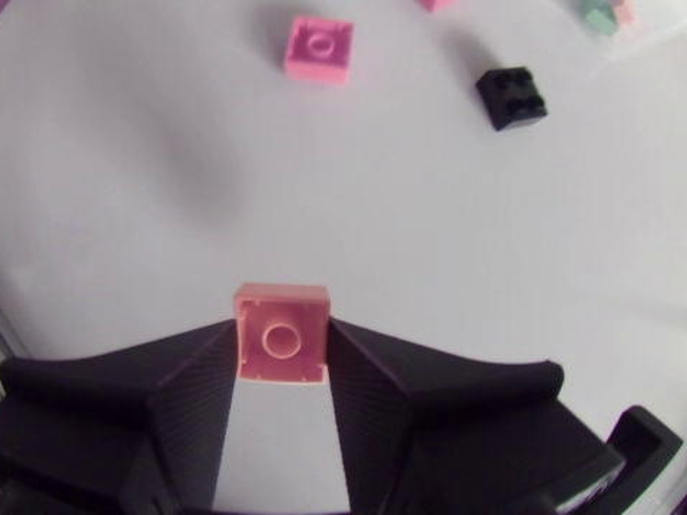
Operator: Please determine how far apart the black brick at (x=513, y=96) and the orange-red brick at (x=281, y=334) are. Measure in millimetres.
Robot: Approximately 165 mm
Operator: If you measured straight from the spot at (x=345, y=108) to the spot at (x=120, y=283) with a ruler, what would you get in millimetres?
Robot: Approximately 159 mm
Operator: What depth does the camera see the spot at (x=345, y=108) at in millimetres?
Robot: Approximately 158 mm
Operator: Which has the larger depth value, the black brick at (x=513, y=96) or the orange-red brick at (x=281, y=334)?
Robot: The black brick
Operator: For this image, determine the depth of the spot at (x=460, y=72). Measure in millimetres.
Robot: Approximately 161 mm
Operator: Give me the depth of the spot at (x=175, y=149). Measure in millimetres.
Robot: Approximately 152 mm
